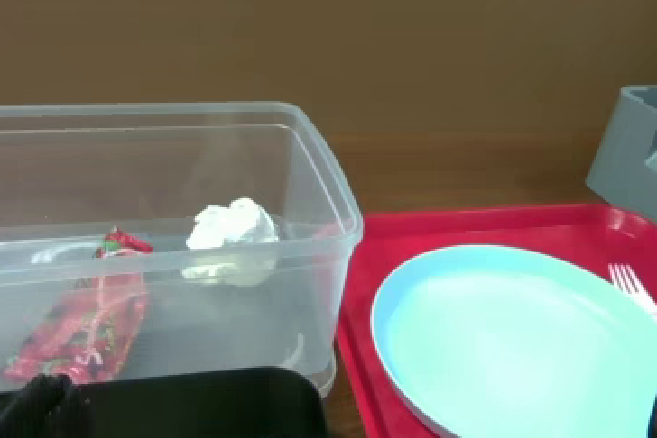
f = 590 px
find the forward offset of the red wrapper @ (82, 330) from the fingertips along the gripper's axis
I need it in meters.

approx. 0.129 m

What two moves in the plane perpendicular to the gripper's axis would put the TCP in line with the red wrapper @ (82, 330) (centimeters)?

left: 12.4 cm and down: 8.9 cm

